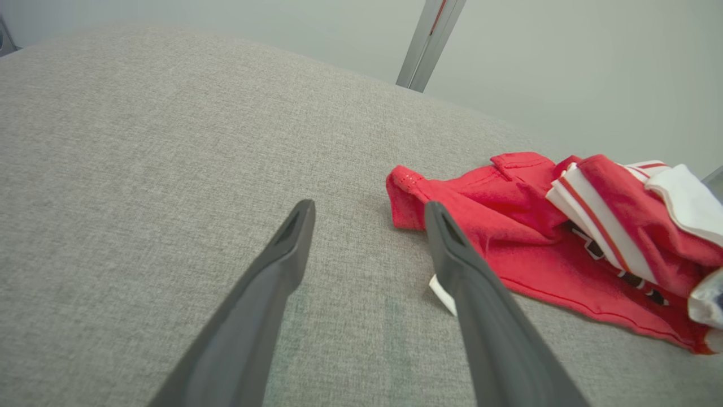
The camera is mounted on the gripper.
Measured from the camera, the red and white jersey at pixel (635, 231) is 15 cm away.
